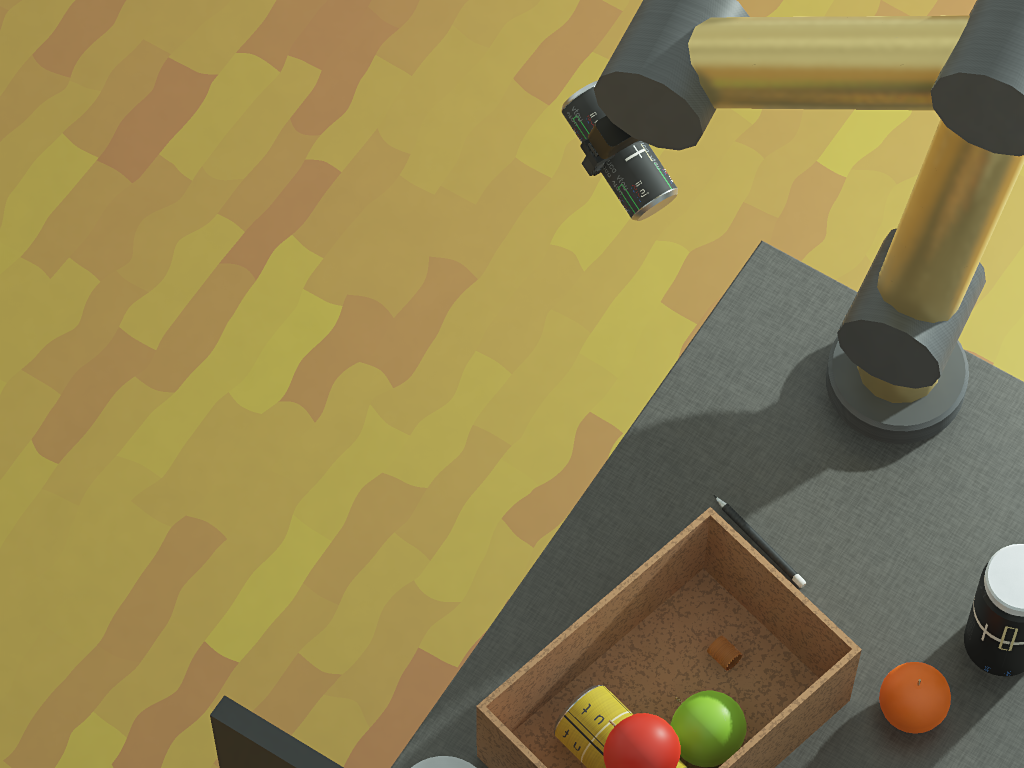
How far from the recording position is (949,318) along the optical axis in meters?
3.255

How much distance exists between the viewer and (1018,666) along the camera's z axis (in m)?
3.262

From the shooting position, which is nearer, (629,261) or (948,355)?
(948,355)

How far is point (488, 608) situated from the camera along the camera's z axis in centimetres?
409.4

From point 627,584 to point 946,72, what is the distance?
0.616m

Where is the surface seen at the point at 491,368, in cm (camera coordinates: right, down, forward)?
(-2.5, -1.9, 425.0)

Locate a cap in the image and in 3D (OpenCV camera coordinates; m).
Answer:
(724, 653), at (0.203, 0.257, 3.269)

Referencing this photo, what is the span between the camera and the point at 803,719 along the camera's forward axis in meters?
3.191

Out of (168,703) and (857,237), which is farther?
(857,237)

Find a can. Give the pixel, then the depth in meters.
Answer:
(627, 165), 3.279 meters

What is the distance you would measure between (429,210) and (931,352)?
1242mm

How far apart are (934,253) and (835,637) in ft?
1.210

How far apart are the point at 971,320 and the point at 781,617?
111.9cm

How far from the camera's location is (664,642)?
129.84 inches

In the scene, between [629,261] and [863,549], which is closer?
[863,549]

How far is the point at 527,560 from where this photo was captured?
13.533 feet

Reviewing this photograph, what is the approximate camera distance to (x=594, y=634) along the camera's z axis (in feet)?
10.589

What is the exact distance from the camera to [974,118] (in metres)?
2.887

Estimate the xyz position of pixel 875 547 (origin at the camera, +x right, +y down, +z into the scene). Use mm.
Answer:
(355, 160, 3351)
